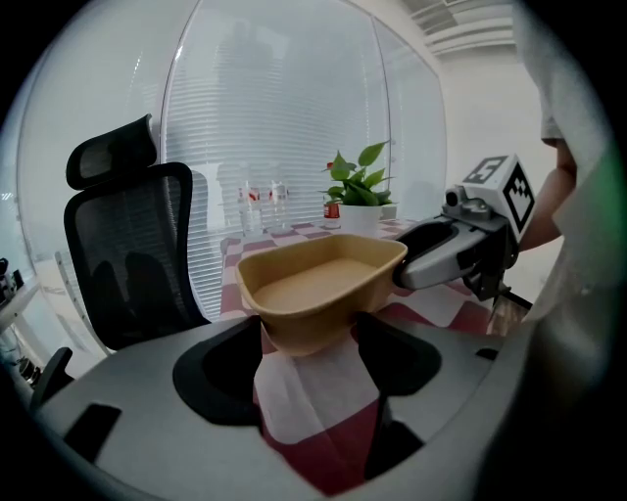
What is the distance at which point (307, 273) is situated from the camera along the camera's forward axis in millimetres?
148

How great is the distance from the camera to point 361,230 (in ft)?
1.065

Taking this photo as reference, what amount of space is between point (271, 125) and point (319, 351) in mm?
666

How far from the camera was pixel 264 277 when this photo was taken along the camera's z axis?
0.441 feet

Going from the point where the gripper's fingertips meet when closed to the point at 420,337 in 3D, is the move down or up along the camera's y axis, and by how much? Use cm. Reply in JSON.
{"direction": "up", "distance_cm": 1.8}

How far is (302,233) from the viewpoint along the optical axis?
0.470 metres

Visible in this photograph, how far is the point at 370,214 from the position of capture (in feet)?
0.996

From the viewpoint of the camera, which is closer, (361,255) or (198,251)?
(361,255)

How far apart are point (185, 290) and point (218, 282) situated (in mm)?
238

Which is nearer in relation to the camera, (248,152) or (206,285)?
(248,152)

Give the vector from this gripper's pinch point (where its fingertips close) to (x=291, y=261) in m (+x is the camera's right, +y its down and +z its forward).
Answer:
(-0.029, -0.040, 0.036)

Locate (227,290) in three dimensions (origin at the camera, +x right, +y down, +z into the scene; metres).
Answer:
(-0.126, 0.062, 0.199)

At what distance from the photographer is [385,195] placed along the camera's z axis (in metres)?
0.318

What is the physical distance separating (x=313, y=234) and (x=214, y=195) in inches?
14.94

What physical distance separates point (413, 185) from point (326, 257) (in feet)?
3.732

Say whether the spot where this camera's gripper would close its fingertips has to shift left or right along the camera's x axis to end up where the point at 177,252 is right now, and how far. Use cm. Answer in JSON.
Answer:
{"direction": "left", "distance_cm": 35.8}

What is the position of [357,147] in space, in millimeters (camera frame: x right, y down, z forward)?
(222, -503, 631)

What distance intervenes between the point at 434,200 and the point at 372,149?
4.261 ft

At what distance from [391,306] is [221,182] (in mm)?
592

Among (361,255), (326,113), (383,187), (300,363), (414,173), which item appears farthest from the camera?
(414,173)

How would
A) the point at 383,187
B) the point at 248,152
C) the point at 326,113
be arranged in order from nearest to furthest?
the point at 248,152 → the point at 326,113 → the point at 383,187

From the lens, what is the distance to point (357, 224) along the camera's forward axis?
32.1cm

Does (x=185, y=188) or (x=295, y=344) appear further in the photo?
(x=185, y=188)

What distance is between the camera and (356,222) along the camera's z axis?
319 mm

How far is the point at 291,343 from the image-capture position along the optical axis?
83 mm

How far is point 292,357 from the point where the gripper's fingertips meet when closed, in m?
0.054

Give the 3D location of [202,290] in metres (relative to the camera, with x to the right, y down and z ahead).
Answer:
(-0.465, 0.176, 0.530)
